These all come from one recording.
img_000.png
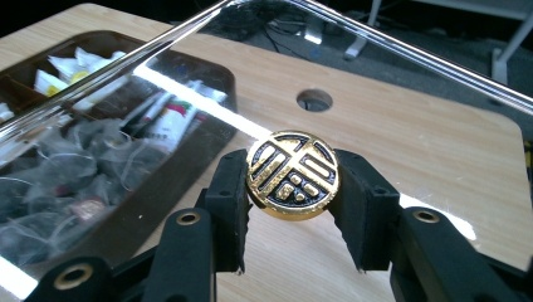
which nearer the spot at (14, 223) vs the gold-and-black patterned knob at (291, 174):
The gold-and-black patterned knob at (291, 174).
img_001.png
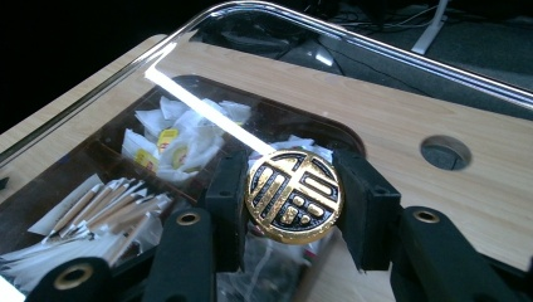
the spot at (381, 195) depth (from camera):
71 mm.
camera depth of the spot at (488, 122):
311 mm.
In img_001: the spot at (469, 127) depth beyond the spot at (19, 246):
74 mm.
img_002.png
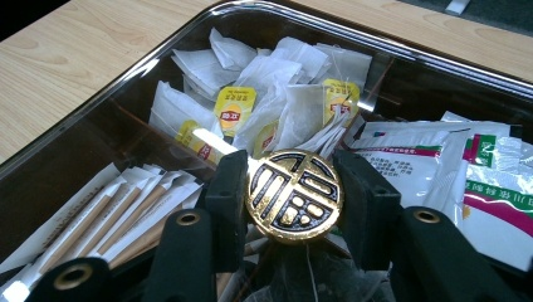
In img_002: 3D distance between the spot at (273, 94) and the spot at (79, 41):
245 mm.
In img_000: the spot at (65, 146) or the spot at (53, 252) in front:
The spot at (53, 252).
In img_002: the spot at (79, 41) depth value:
277 mm.
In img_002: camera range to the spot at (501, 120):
156 mm.
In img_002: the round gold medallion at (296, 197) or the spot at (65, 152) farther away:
The spot at (65, 152).
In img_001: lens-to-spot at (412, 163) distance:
289 mm.
